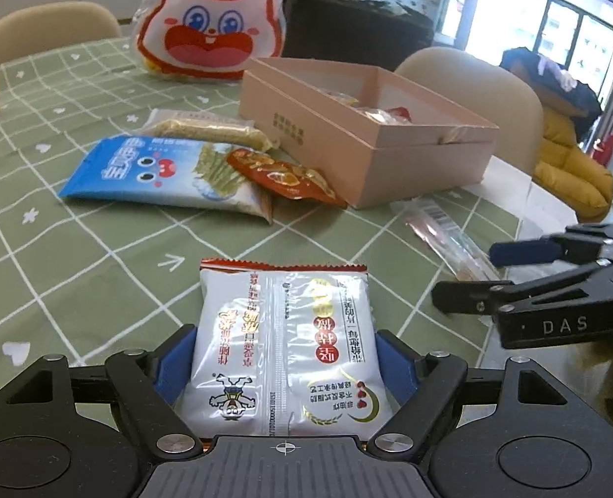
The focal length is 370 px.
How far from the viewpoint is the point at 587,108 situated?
5.695ft

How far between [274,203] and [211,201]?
0.166 ft

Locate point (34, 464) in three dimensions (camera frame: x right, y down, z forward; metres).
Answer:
(-0.047, 0.038, 0.043)

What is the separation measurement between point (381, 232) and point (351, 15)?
2156mm

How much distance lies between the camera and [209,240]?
217 mm

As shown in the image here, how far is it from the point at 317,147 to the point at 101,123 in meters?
0.22

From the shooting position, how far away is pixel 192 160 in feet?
0.85

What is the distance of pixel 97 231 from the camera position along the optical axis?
201 millimetres

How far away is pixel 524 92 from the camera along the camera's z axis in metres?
0.66

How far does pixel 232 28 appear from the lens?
43.4 centimetres

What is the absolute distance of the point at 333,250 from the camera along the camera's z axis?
234mm

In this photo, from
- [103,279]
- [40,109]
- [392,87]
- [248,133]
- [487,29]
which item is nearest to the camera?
[103,279]

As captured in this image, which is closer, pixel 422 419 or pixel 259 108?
pixel 422 419

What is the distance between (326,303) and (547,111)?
2391 mm

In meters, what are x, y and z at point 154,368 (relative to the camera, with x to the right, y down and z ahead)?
(-0.044, 0.035, 0.097)

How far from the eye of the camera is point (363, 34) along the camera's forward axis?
1923 millimetres

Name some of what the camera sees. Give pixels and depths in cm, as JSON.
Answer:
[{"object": "green checked counter", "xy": [11, 237], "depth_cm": 18.0}, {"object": "white snack packet", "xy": [283, 345], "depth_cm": 13.9}]

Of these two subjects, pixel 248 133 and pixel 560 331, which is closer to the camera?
pixel 560 331
